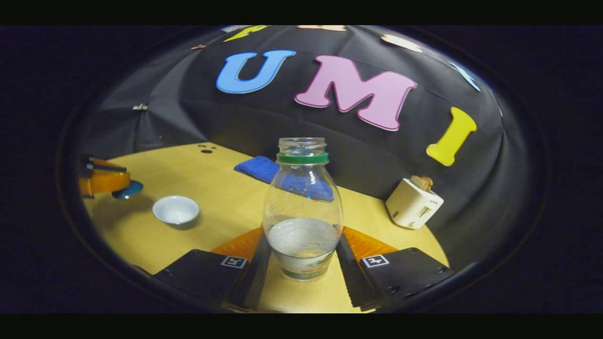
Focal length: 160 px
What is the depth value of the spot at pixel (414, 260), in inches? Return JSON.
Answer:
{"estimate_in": 2.5}
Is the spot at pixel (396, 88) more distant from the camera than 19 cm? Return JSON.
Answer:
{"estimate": true}
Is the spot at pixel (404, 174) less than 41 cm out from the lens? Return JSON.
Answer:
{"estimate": false}
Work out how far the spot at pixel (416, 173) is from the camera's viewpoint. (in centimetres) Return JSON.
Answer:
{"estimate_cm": 55.3}
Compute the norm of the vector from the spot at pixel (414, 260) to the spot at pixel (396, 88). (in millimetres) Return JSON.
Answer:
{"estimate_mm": 688}
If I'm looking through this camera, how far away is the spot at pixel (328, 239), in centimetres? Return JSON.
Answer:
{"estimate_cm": 10.6}
